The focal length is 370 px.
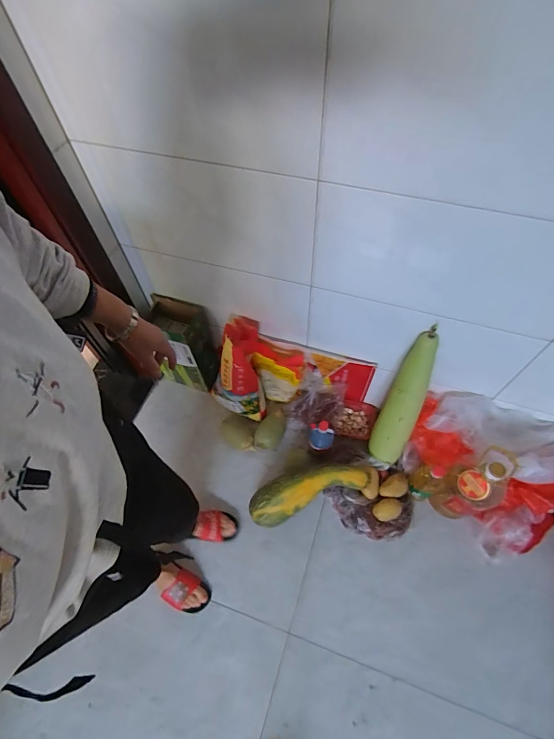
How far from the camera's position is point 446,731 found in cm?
91.5

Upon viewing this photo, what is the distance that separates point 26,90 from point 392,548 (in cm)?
145.9

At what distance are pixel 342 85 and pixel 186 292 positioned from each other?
0.715m

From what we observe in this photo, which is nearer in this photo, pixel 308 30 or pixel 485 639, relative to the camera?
pixel 308 30

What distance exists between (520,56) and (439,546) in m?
1.170

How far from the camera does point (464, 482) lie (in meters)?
1.005

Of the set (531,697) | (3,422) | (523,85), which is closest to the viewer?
(3,422)

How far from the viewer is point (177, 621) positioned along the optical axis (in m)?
1.056

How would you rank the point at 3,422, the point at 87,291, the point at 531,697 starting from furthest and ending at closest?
the point at 531,697
the point at 87,291
the point at 3,422

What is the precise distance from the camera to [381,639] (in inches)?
40.12

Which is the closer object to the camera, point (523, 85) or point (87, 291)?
point (87, 291)

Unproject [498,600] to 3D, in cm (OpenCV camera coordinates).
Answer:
(62.7, 65.5, 104.8)

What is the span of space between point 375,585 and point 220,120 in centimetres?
124.3

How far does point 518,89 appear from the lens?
0.568 metres

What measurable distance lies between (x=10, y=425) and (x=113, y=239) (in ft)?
3.246

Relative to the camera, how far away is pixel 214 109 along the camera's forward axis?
2.312ft

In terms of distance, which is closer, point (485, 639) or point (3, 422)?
point (3, 422)

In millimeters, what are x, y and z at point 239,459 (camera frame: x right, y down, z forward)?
(-132, 313, 1294)

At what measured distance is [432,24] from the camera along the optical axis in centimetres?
52.1

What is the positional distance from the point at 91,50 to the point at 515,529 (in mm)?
1470

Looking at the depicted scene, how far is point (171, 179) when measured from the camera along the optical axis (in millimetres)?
845

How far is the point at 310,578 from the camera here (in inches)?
43.28

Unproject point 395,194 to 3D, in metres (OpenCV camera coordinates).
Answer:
(0.229, -0.336, 0.712)
